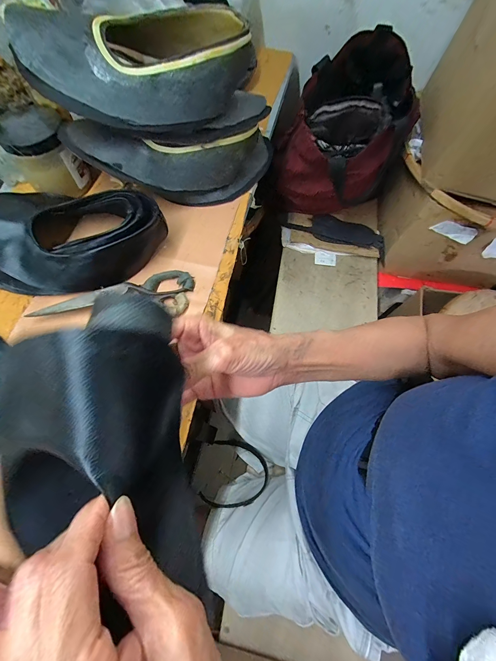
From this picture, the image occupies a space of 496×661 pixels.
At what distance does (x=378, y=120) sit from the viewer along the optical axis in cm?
60.3

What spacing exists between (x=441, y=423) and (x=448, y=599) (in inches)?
3.98

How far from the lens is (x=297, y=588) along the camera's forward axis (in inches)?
14.79

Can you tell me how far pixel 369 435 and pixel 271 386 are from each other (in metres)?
0.17

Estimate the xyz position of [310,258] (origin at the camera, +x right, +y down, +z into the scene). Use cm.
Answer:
(16.2, -18.6, 72.3)

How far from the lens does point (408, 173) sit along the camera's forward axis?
0.62 m

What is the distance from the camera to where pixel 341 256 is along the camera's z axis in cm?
72.2

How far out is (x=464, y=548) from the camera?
16.6cm

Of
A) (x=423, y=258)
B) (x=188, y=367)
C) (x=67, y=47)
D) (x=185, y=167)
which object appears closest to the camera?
(x=188, y=367)

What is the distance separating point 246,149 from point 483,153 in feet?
1.65

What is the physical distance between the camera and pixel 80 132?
1.213 feet

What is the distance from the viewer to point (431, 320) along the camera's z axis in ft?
0.95

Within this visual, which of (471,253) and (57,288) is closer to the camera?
(57,288)

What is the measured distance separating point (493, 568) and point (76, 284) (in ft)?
1.52

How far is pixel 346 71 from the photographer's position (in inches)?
23.69

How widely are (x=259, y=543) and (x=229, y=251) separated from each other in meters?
0.44

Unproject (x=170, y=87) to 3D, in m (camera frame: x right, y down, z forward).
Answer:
(-0.095, -0.297, 0.339)

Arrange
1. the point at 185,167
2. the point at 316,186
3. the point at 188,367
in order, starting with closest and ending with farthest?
the point at 188,367
the point at 185,167
the point at 316,186

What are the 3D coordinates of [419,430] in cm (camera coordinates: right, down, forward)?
(12.9, 7.5, 20.8)

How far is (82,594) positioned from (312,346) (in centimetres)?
20.4

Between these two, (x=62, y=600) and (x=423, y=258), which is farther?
(x=423, y=258)

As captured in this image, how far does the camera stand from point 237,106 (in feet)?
1.30

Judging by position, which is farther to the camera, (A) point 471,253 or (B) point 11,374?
(A) point 471,253
